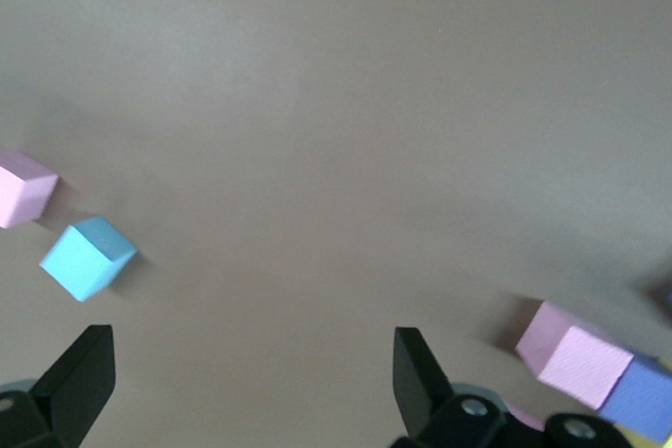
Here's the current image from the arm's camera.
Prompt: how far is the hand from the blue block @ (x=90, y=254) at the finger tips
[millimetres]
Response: 387 millimetres

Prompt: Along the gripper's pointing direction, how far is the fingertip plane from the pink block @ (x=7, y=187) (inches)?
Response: 13.5 inches

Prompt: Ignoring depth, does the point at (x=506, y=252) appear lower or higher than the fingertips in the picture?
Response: higher

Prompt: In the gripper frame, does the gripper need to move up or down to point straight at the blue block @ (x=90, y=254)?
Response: down

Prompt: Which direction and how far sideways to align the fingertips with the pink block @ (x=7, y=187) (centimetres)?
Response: left 28.4 centimetres

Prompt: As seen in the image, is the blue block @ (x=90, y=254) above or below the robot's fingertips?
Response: above

